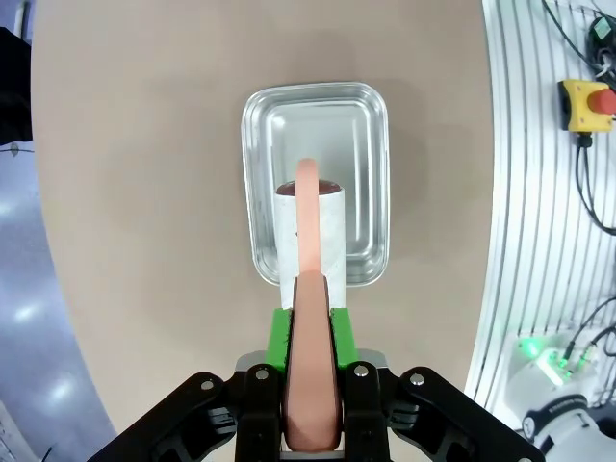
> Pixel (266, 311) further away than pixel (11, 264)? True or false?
false
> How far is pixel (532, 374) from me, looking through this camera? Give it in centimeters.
50.4
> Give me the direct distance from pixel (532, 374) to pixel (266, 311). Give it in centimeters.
49.3
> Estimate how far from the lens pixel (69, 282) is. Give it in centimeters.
43.9
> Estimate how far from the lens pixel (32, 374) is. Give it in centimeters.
184.7
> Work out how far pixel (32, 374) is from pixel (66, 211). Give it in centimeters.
245.0
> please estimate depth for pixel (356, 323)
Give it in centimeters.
39.6
